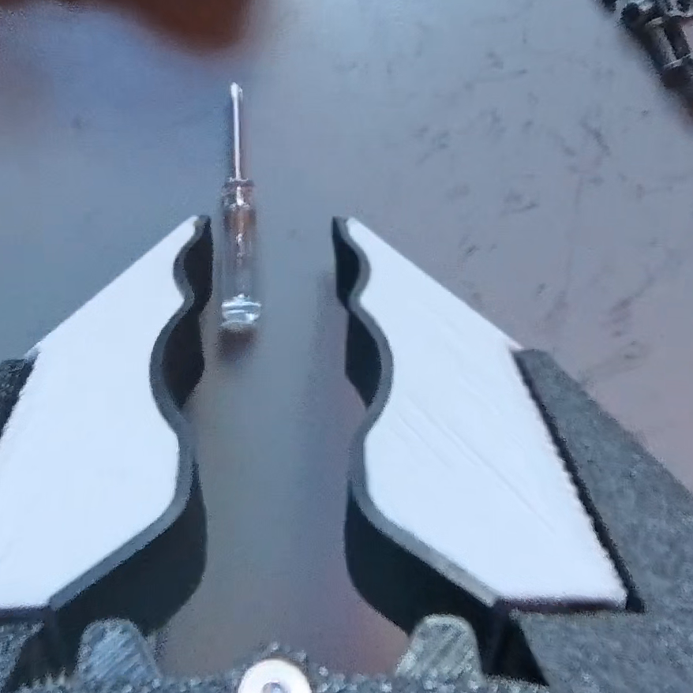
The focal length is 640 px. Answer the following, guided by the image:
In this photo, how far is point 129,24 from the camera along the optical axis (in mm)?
151

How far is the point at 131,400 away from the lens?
85 mm

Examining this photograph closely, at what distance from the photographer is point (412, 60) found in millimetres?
170

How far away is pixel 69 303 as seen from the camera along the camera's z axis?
140mm

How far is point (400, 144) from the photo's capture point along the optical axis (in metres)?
0.17

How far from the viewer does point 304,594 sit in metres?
0.15

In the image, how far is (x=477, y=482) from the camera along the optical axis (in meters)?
0.08

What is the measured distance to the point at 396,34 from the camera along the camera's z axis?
17.0 cm
